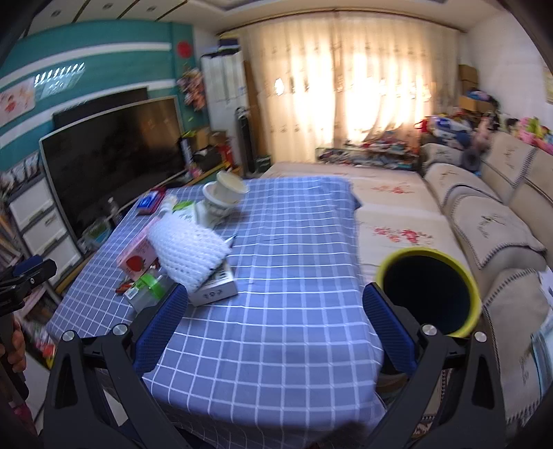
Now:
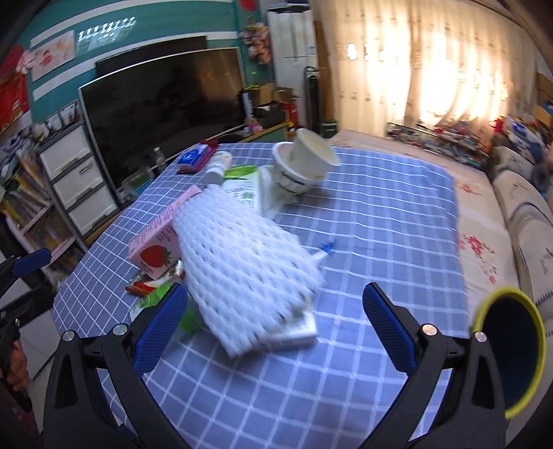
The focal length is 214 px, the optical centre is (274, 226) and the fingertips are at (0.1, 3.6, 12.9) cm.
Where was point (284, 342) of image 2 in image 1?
[217, 291]
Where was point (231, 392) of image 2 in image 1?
[191, 331]
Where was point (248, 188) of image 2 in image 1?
[188, 213]
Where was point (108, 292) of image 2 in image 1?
[100, 299]
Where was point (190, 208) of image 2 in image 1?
[157, 225]
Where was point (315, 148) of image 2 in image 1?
[230, 184]
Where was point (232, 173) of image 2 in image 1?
[178, 206]
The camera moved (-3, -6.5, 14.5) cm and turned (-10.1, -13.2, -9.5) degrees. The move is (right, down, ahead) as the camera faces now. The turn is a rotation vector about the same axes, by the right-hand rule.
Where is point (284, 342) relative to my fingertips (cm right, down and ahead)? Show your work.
In image 1: (217, 291)
Lens distortion: too large to triangulate
Depth by eye ~ 15.3 cm
Right of the camera ~ 0.8 cm
Down from the camera ~ 9.3 cm
From the fingertips = (right, down, depth) - fingertips = (0.8, 9.3, 15.3) - (0.1, 3.6, 12.9) = (0.7, 5.7, 2.4) cm
Between the fingers? no
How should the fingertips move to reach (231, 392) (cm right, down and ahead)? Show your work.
In image 1: (191, 331)
Lens distortion: too large to triangulate
Depth by eye ~ 14.0 cm
Right of the camera ~ -3.8 cm
Down from the camera ~ 14.4 cm
From the fingertips = (right, down, depth) - fingertips = (-3.8, 14.4, 14.0) - (0.1, 3.6, 12.9) = (-3.9, 10.8, 1.1) cm
Between the fingers? no
